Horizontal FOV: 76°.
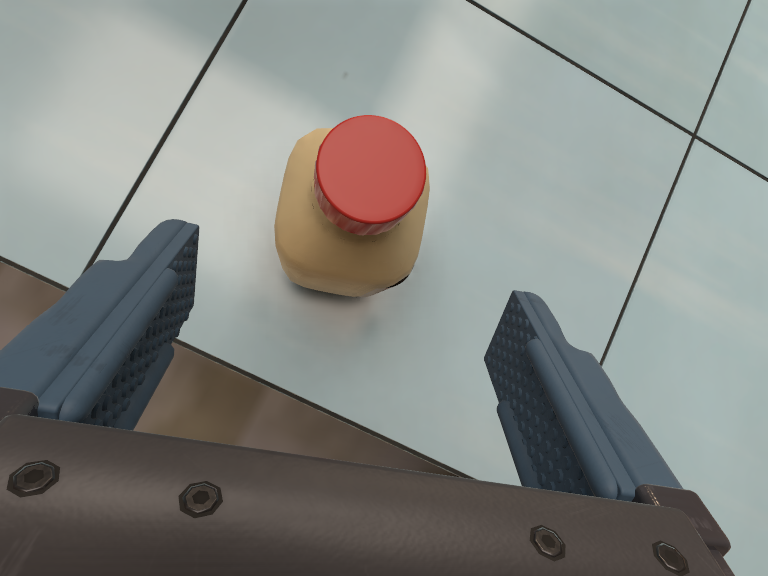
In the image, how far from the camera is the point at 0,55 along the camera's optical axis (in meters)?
0.30

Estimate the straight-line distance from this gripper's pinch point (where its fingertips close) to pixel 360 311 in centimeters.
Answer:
16.8

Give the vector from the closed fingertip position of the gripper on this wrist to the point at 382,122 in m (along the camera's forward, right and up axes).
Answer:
(0.018, 0.009, 0.061)

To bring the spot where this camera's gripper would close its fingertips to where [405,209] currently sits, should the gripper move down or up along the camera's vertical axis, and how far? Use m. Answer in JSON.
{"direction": "up", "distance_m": 0.030}

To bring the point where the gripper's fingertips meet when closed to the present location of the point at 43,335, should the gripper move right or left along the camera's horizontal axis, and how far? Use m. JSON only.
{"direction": "left", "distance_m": 0.050}

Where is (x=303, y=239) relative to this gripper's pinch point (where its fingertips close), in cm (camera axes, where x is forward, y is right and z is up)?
(5.3, -2.5, 2.3)

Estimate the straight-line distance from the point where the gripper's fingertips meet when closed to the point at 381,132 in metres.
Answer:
0.06

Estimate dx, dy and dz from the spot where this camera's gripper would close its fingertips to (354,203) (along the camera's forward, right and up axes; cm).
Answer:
(1.4, -0.1, 3.2)

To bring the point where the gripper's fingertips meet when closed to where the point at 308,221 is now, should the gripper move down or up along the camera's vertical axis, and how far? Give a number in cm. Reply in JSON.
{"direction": "up", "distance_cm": 3.0}

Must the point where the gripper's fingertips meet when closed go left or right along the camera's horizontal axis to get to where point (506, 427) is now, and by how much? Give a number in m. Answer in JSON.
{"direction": "right", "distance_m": 0.042}

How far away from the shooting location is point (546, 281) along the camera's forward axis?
0.34 m

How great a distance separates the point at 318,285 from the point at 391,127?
123mm

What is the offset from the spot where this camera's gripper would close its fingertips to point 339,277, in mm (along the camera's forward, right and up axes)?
(67, -11, 8)

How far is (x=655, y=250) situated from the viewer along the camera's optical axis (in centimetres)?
36.1

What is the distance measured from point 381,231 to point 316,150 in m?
0.05

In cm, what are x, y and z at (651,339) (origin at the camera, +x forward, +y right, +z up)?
(35.5, 19.4, -3.7)

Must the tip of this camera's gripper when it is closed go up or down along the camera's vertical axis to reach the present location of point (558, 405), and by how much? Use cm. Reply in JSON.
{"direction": "down", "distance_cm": 2.3}

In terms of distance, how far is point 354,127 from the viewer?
17.0 cm

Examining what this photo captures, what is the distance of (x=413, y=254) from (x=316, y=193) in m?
0.06

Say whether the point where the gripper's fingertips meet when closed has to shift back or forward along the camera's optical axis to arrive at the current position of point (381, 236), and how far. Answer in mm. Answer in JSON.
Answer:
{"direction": "forward", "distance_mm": 51}
